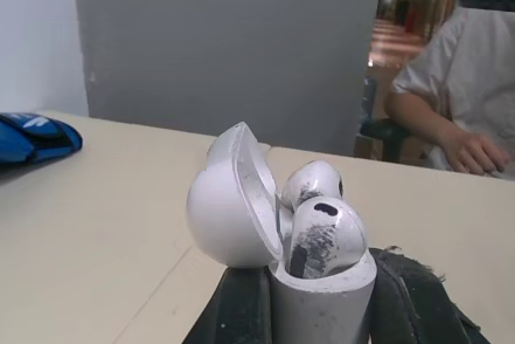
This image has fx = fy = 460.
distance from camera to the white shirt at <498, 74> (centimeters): 90.7
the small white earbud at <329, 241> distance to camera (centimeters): 8.0
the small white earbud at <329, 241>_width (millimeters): 13
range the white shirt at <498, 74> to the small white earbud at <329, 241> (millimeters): 977
